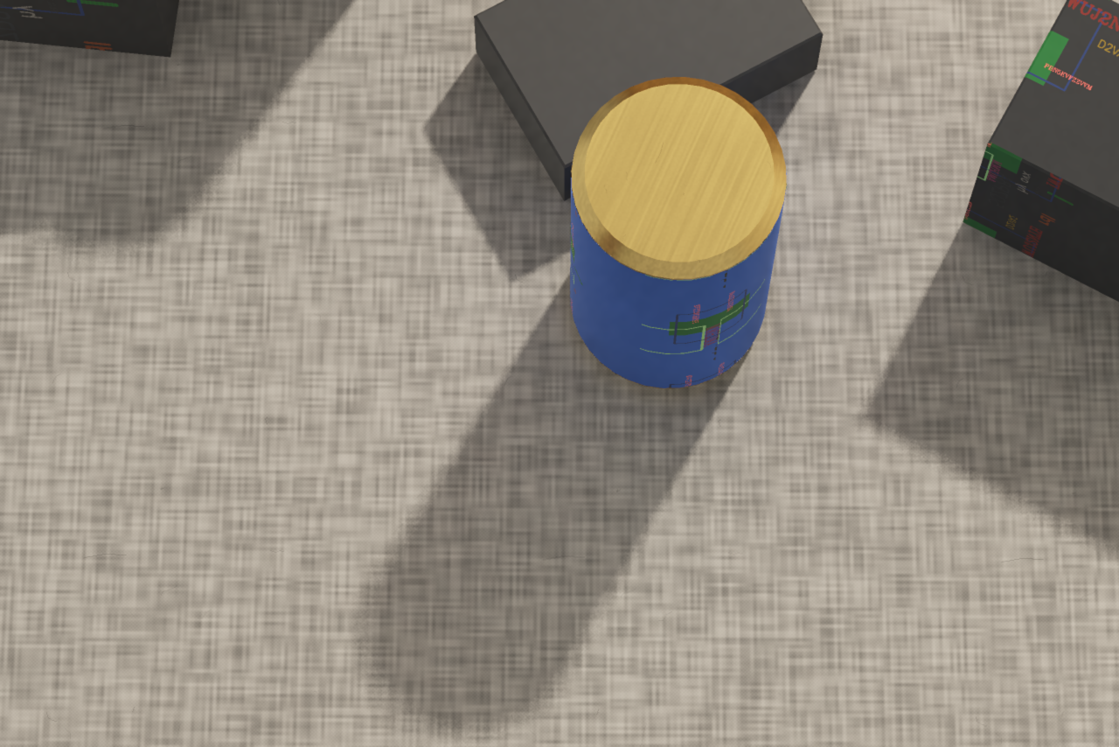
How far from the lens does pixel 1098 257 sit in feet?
3.941

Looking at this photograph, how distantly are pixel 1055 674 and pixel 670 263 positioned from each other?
0.667ft

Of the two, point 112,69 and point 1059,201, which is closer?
point 1059,201

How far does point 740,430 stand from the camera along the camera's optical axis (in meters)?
1.214

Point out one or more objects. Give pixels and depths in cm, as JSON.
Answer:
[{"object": "box", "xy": [629, 47], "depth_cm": 122.0}]

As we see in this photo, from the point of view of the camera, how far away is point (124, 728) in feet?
3.886

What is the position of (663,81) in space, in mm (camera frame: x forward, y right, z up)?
(1122, 32, 90)

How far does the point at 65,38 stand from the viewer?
4.093 feet

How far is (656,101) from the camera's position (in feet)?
3.669

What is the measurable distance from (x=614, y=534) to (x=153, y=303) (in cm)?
17.5

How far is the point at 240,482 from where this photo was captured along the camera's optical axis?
120.9 cm

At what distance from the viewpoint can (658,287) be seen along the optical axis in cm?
111.5

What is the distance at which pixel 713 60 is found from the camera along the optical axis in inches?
47.96

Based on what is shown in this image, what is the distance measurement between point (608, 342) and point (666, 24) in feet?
0.372

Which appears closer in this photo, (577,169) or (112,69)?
(577,169)

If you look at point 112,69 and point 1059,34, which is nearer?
point 1059,34

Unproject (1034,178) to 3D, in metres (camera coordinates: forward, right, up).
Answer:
(1.169, 0.153, 0.063)
